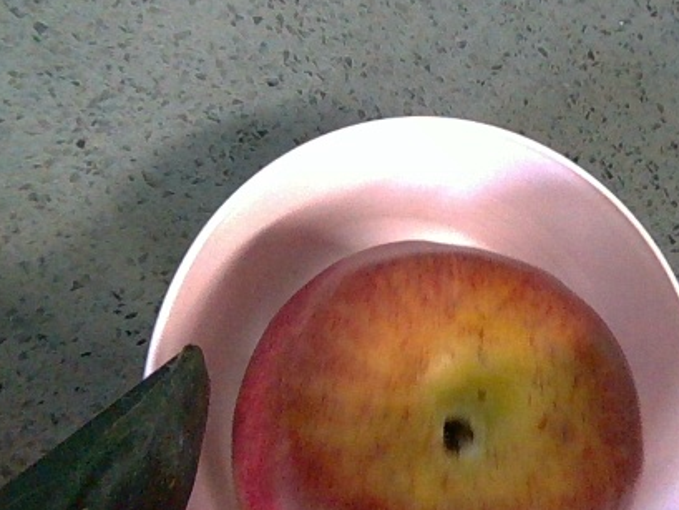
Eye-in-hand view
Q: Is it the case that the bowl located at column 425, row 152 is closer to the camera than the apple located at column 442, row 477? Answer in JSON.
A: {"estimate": false}
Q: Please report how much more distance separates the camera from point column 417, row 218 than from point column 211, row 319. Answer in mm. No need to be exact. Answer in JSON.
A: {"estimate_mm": 29}
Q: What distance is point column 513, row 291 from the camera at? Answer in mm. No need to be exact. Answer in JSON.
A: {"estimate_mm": 107}
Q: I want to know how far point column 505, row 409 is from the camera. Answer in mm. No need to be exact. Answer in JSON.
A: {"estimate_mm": 99}
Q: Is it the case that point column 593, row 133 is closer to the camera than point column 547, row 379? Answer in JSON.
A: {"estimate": false}
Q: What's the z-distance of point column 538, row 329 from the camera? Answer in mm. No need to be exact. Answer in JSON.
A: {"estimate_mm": 104}
